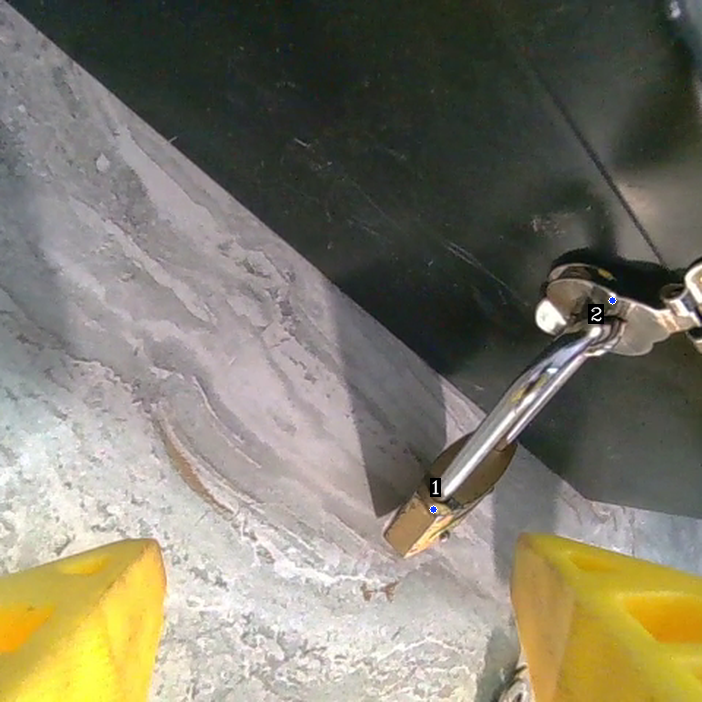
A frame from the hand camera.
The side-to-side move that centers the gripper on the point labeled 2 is 4.2 cm right.
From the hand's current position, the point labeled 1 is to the right.
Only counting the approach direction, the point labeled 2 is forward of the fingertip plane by 1.4 cm.
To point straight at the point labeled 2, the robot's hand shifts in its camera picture up.
